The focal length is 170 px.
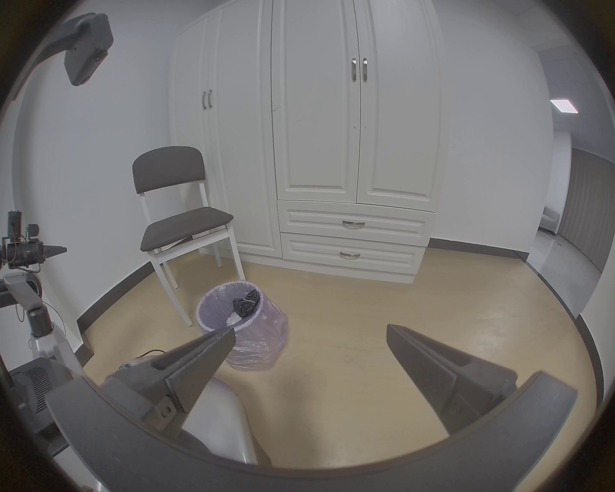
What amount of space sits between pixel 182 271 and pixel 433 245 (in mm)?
2025

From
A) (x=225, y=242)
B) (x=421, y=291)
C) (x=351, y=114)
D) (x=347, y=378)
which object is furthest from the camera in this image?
(x=225, y=242)

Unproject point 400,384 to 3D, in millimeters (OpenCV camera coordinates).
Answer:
(324, 480, 427)

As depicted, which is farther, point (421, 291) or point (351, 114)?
point (421, 291)

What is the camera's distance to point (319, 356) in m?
0.557

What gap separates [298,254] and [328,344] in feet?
1.727

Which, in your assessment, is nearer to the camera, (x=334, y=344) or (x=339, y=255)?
(x=334, y=344)

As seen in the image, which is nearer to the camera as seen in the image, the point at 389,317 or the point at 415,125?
the point at 415,125

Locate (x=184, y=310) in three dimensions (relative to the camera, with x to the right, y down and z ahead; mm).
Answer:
(-654, 340, 730)

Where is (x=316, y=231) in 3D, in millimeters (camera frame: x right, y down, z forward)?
(48, -79, 871)

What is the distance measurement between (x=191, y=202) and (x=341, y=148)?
1.036 m

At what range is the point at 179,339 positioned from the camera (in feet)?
1.888

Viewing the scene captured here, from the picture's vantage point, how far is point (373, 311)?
2.412ft

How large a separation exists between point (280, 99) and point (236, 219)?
0.706 meters

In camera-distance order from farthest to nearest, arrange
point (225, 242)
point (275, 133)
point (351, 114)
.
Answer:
point (225, 242)
point (275, 133)
point (351, 114)

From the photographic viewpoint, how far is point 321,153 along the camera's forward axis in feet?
2.243

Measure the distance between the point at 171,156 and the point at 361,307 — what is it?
48.89 inches

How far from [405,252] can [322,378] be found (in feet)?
2.296

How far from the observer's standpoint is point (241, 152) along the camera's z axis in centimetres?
76.5

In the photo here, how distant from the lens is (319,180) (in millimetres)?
747

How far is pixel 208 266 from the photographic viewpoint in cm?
107.7

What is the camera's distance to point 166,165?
0.637 meters

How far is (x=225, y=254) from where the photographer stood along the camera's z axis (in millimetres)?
1166
